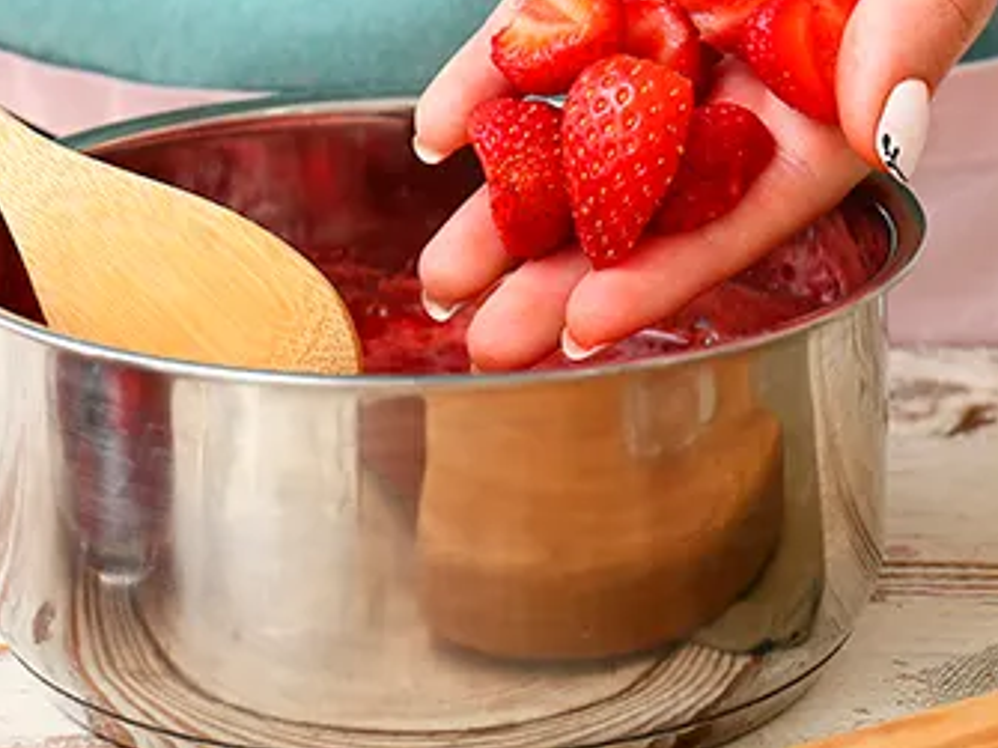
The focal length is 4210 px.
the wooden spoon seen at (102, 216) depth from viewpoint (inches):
28.7
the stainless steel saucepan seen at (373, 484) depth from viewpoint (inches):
25.4
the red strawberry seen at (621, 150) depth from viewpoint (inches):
28.0
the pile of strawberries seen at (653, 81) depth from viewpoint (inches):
28.2
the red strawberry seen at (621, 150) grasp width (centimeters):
2.0
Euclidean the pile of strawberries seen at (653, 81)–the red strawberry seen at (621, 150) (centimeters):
1.4
